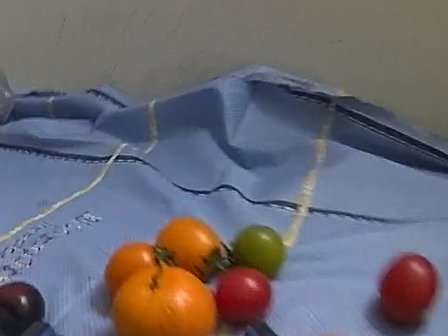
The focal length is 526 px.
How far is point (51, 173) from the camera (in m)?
0.395
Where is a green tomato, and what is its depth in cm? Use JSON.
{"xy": [259, 249], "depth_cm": 23.9}
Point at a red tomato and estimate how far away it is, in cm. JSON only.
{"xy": [241, 295], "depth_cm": 21.4}
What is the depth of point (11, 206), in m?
0.351
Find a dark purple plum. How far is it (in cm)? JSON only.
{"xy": [15, 309], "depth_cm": 22.3}
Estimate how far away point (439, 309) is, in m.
0.208
